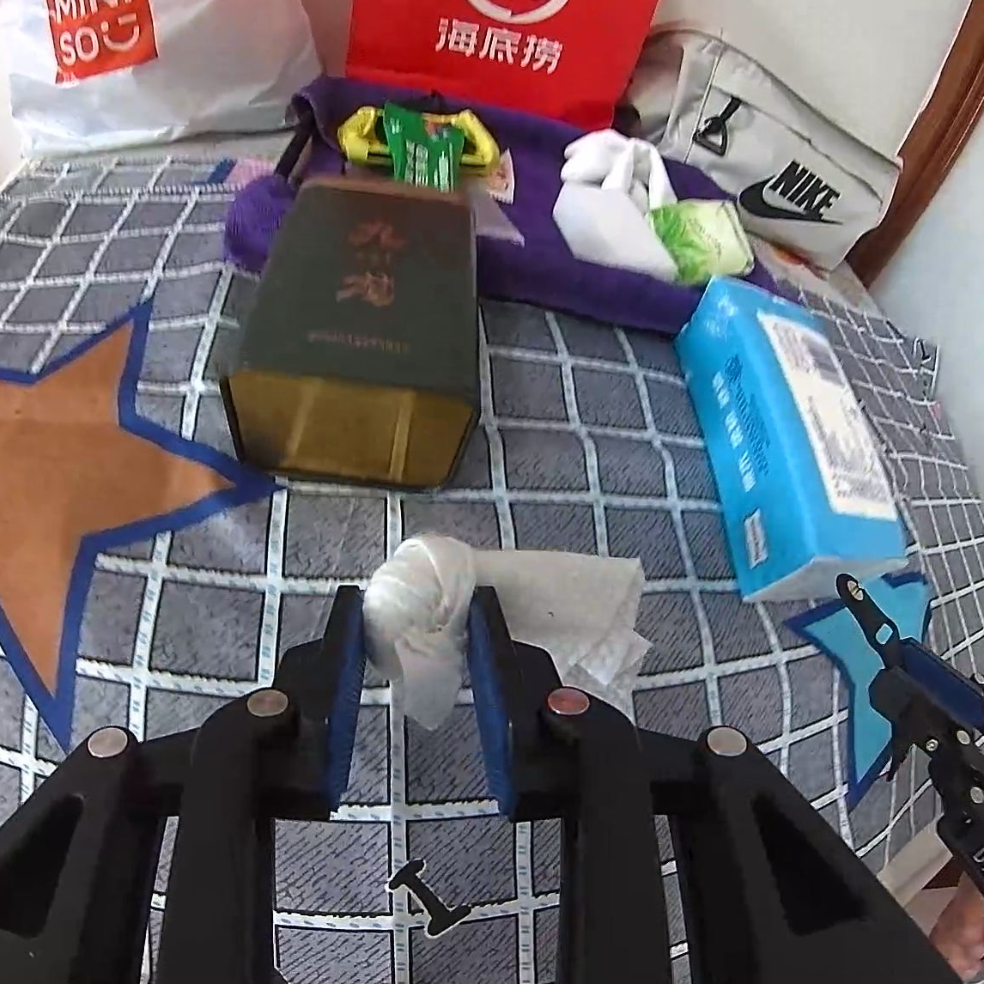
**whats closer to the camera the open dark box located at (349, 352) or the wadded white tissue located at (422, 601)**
The wadded white tissue.

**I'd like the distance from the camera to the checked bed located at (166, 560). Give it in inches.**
Around 6.8in.

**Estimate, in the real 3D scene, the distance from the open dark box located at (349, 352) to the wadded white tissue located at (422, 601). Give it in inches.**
Around 3.1in.

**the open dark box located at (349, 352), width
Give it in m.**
Around 0.075m.

